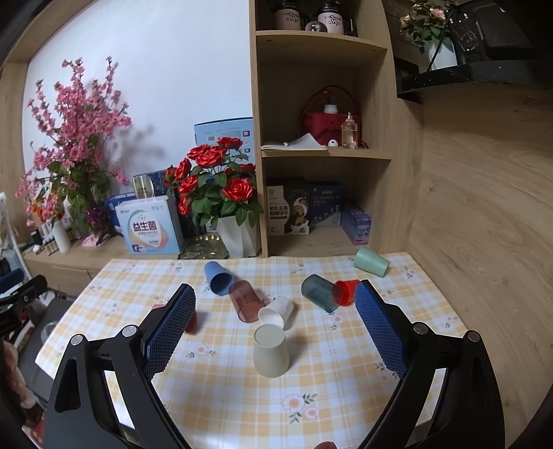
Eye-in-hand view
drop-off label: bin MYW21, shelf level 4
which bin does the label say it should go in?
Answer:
it should go in bin MYW21.
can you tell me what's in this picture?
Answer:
a black two-fingered gripper reaches over a table with several colourful cups on it, with flowers, boxes and wooden shelves behind.
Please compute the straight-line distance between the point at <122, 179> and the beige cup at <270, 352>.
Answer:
Straight line: 1012 millimeters.
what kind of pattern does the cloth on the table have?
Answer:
it has a pale yellow and white check with some pink flowers on it.
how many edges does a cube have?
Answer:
twelve edges
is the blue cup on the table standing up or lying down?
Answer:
lying on its side
